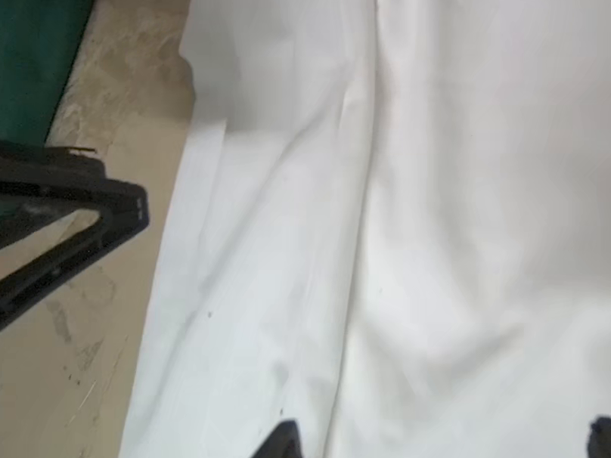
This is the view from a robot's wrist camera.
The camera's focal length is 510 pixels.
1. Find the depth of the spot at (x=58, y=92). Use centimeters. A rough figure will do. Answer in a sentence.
I'd say 41cm.
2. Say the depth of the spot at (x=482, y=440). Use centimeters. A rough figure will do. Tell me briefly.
Roughly 17cm from the viewpoint.
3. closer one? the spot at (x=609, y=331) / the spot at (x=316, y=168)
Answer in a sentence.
That's the spot at (x=609, y=331).
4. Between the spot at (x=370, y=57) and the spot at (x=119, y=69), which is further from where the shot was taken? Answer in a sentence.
That would be the spot at (x=119, y=69).
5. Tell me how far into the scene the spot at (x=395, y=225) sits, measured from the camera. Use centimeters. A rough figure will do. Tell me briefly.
About 20cm.
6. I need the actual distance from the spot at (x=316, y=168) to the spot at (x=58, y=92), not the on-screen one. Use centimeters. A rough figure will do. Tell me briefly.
About 25cm, straight-line.
